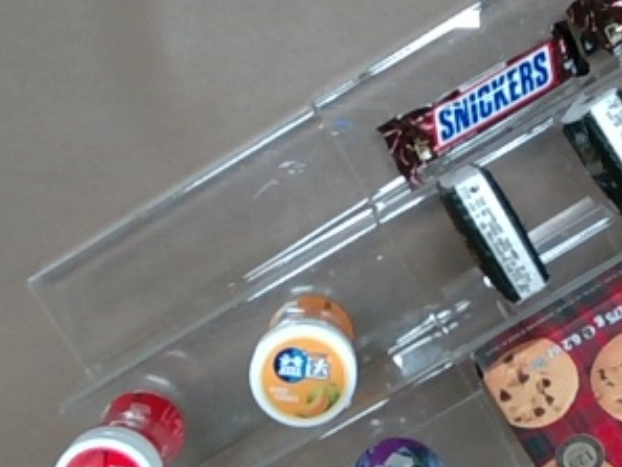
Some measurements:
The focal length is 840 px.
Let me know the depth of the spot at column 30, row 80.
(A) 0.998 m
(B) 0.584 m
B
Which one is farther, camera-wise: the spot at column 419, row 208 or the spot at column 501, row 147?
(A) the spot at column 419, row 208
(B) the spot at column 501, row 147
A
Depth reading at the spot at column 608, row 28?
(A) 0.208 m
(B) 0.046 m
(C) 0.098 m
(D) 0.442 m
D
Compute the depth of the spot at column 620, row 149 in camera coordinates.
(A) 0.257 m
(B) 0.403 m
B
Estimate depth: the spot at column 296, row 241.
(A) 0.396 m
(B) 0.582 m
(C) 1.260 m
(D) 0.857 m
B
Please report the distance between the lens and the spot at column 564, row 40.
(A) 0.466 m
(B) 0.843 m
A
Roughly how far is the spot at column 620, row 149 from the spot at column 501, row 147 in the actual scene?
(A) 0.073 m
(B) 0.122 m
A
